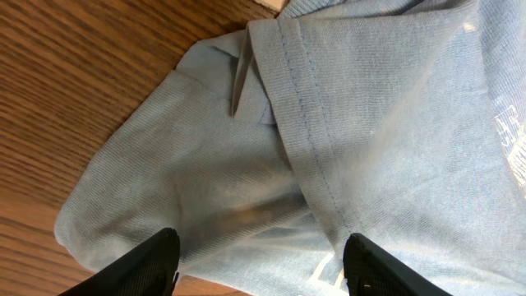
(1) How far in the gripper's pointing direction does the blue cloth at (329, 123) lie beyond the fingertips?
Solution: approximately 1.6 centimeters
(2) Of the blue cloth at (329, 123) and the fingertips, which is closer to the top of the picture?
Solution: the blue cloth at (329, 123)
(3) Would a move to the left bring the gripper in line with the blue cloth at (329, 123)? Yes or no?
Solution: no
